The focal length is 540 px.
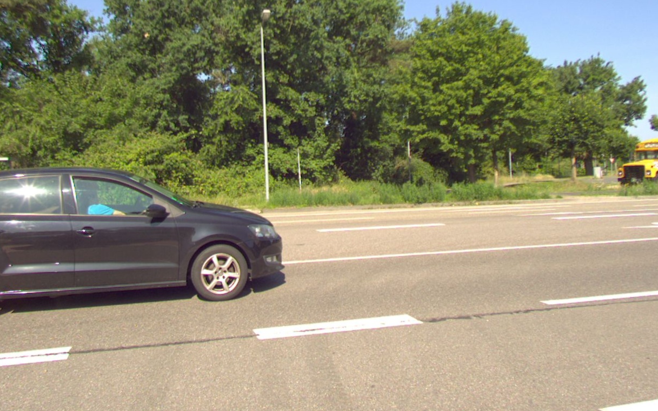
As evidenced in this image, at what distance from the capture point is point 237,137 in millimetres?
30328

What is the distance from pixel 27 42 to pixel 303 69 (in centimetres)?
2229

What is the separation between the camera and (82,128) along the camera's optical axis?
24753mm

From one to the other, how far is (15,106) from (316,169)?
652 inches

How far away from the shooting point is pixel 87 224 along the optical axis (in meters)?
5.01

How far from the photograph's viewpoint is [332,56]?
3027 cm

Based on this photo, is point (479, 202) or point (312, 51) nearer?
point (479, 202)

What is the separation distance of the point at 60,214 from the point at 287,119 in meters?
26.0

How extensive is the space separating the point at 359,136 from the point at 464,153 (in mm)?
13208

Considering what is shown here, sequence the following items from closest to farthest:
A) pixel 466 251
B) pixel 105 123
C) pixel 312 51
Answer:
pixel 466 251 → pixel 105 123 → pixel 312 51

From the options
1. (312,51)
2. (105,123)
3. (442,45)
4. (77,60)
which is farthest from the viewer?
(77,60)

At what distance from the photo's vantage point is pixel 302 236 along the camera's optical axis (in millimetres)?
10580

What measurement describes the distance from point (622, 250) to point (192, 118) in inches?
1093

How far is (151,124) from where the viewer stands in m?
28.8

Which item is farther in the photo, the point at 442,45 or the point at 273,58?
the point at 273,58

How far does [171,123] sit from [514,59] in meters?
18.3

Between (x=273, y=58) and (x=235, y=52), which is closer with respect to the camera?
(x=273, y=58)

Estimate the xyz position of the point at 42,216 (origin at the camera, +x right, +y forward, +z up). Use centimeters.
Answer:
(-274, 492, -11)

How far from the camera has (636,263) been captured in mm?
7692

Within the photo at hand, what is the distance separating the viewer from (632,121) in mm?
76511

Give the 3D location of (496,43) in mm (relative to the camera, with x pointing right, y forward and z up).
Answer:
(8236, 27427, 7872)

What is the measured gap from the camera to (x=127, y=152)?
23.0 m

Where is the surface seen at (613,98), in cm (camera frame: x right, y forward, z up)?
(3702, 7475, 1390)
